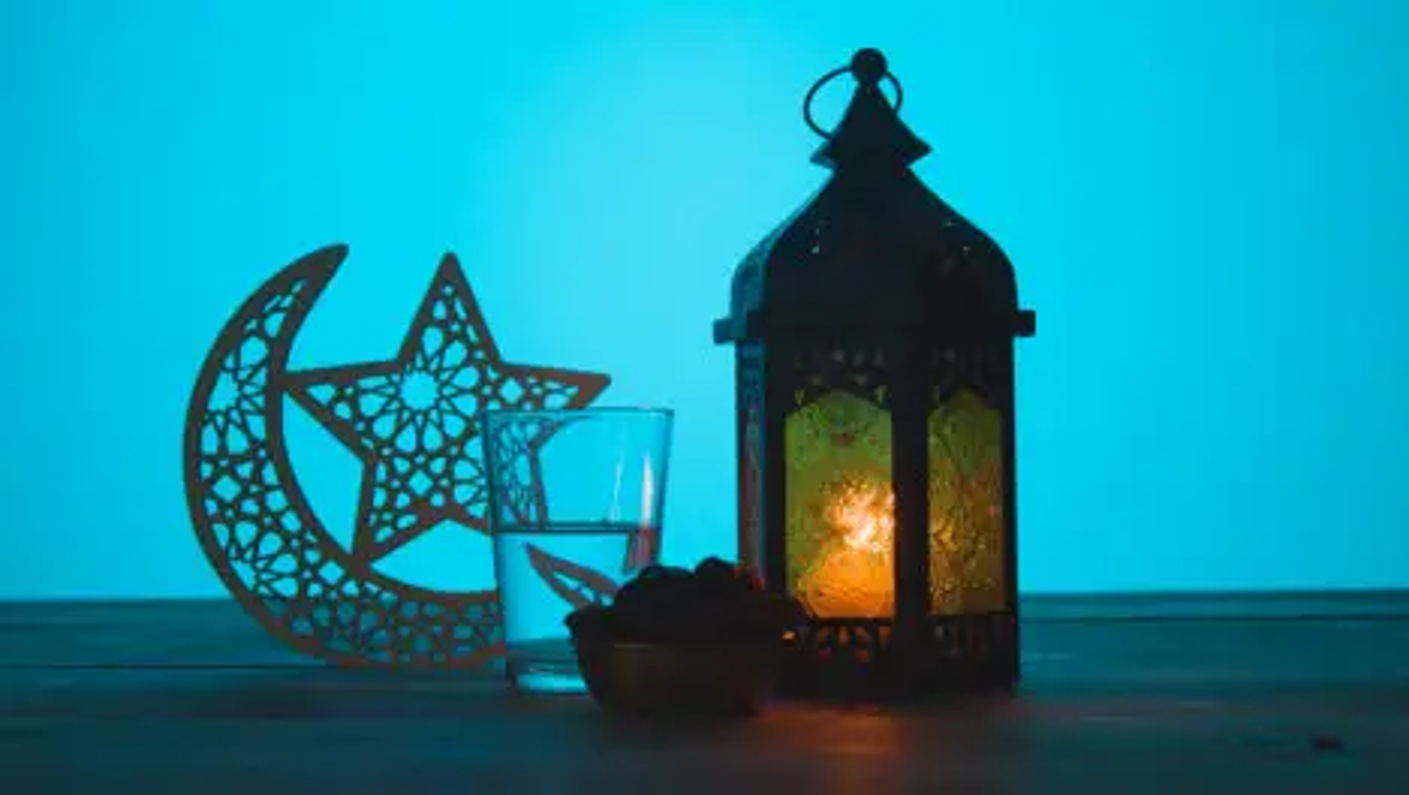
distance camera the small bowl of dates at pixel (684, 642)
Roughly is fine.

It's about 5 feet away.

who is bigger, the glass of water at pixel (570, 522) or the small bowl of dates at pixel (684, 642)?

It's the glass of water.

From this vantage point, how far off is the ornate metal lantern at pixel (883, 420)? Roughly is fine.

5 feet.

